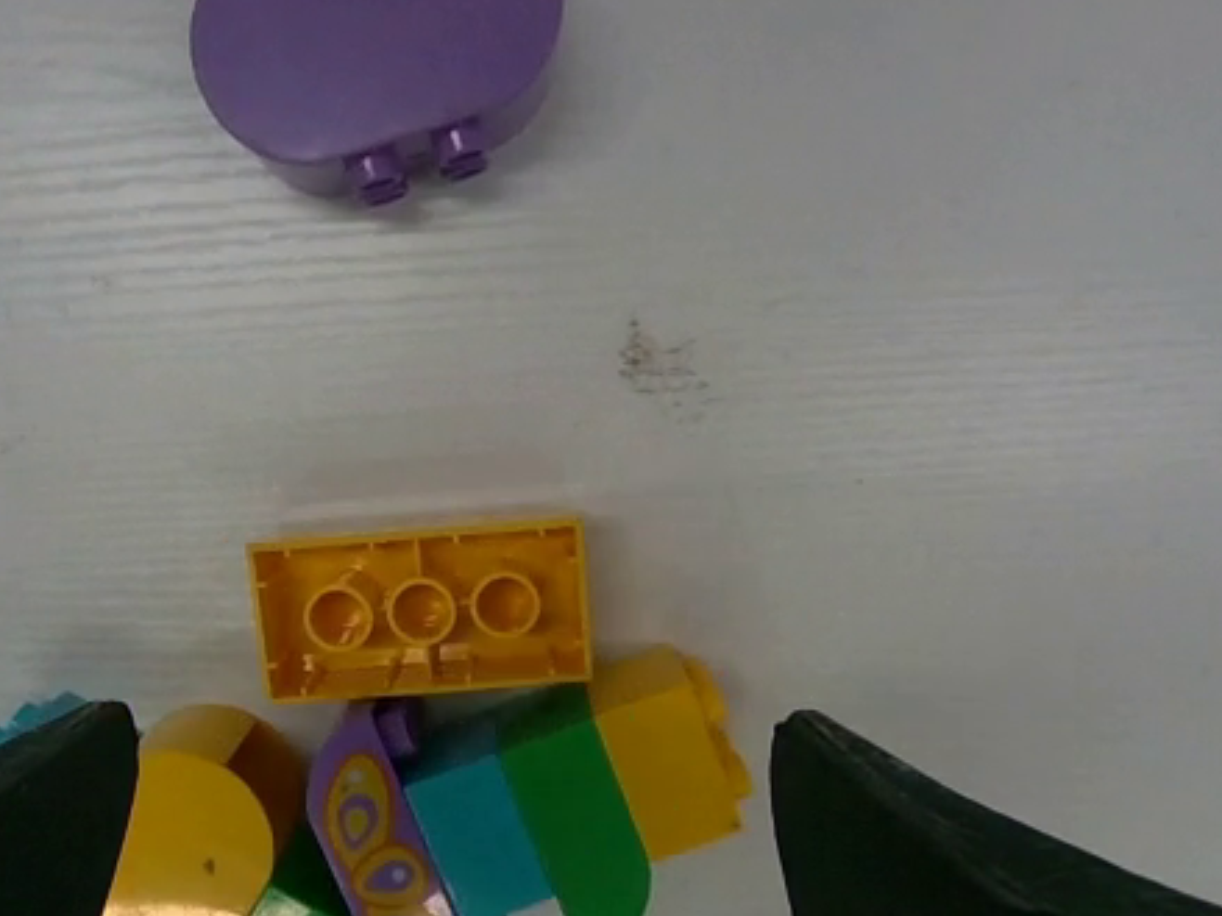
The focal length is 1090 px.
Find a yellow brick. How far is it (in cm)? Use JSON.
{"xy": [683, 733], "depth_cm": 20.4}
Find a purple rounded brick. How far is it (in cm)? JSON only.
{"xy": [377, 45], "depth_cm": 17.9}
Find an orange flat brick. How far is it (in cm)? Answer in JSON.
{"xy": [418, 608], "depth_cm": 21.1}
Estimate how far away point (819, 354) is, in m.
0.220
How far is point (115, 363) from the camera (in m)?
0.221
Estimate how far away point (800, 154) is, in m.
0.212
